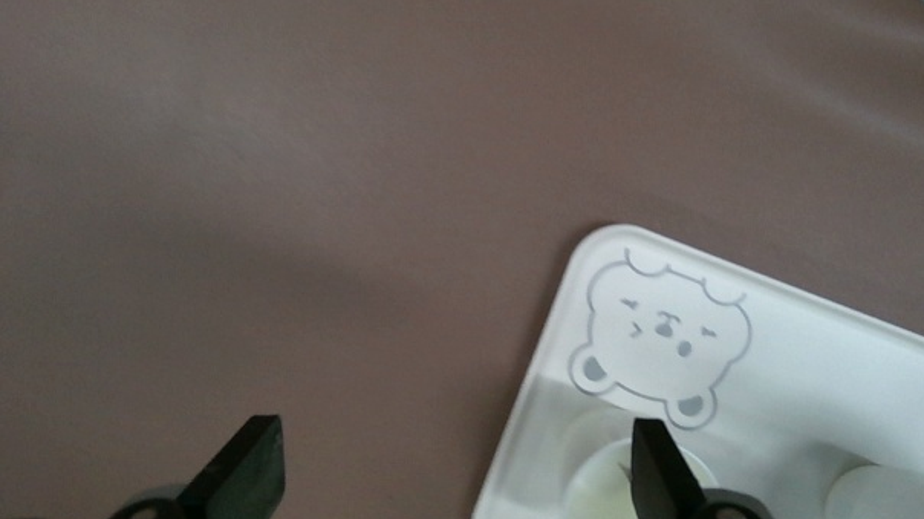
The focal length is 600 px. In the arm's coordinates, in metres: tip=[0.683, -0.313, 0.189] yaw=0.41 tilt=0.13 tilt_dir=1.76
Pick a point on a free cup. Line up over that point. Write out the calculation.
Free cup: pixel (605, 512)
Going straight down, the gripper lands at: (469, 341)
Offset right in the picture ≈ 0.063 m
Offset up in the picture ≈ -0.066 m
Picture right, in the arm's axes = (cos(yaw), sin(yaw)) = (cos(0.41), sin(0.41)) = (0.917, 0.399)
Picture up, in the arm's axes = (-sin(yaw), cos(yaw)) = (-0.399, 0.917)
Move = offset right × picture right + offset up × picture up = 0.063 × (0.917, 0.399) + (-0.066) × (-0.399, 0.917) = (0.084, -0.035) m
Goal = tip + move = (0.683, -0.313) + (0.084, -0.035) = (0.767, -0.348) m
Length of the move = √(0.084² + (-0.035)²) = 0.091 m
Lined up already (within 0.02 m)? 0.091 ≥ 0.02, so no
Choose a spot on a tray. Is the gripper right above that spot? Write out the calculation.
Tray: pixel (857, 355)
Going straight down, the gripper lands at: (469, 341)
Offset right in the picture ≈ 0.237 m
Offset up in the picture ≈ -0.014 m
Picture right, in the arm's axes = (cos(yaw), sin(yaw)) = (cos(0.41), sin(0.41)) = (0.917, 0.399)
Picture up, in the arm's axes = (-sin(yaw), cos(yaw)) = (-0.399, 0.917)
Move = offset right × picture right + offset up × picture up = 0.237 × (0.917, 0.399) + (-0.014) × (-0.399, 0.917) = (0.223, 0.082) m
Goal = tip + move = (0.683, -0.313) + (0.223, 0.082) = (0.906, -0.231) m
Length of the move = √(0.223² + 0.082²) = 0.238 m
Lined up (within 0.02 m)? 0.238 ≥ 0.02, so no
